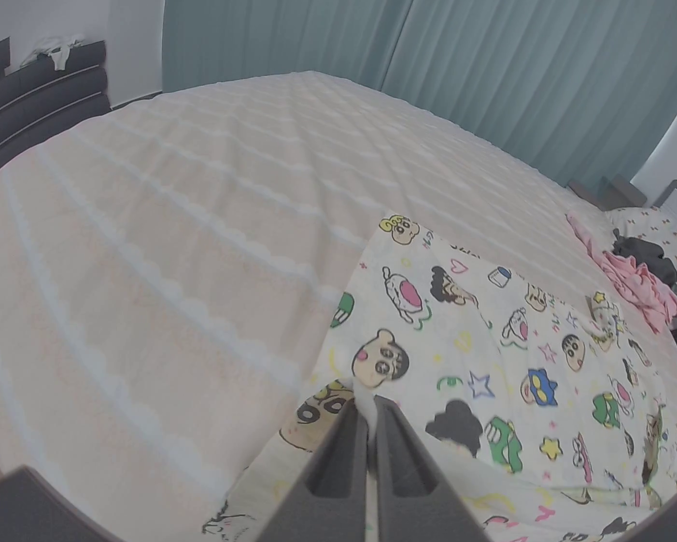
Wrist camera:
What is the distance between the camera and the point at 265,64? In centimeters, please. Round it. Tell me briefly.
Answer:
The estimated depth of the point at 265,64 from the camera is 121 cm.
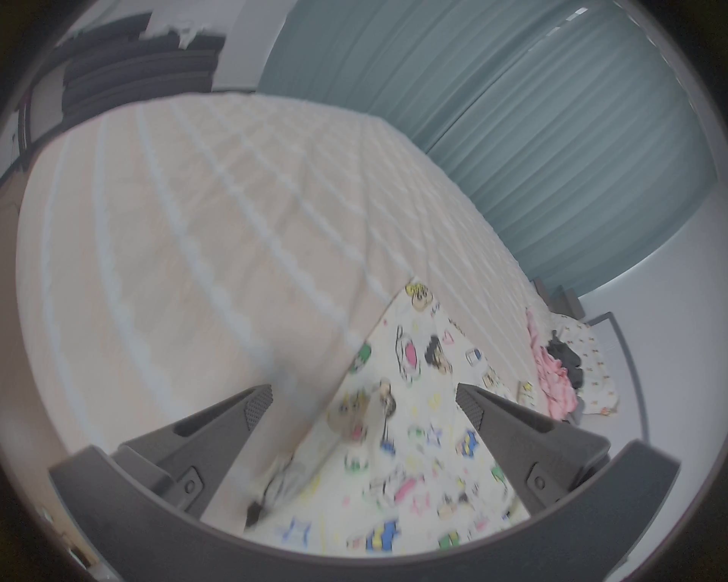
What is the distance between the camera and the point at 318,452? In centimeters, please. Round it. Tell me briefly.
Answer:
The estimated depth of the point at 318,452 from the camera is 11 cm.
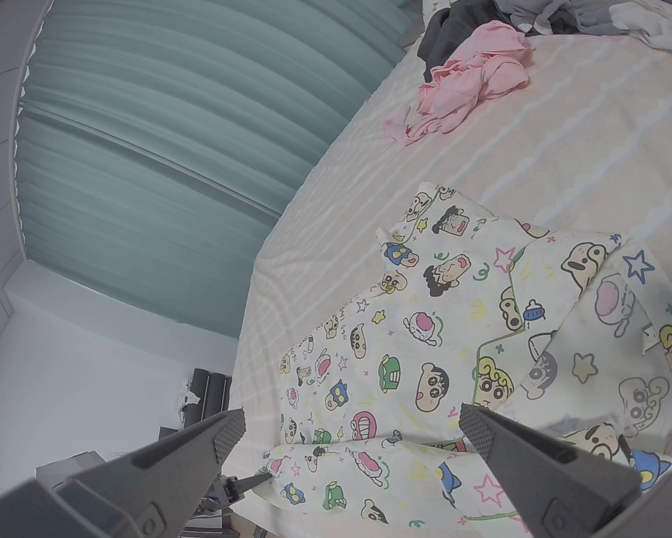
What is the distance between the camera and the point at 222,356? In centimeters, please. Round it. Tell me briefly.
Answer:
The estimated depth of the point at 222,356 from the camera is 227 cm.
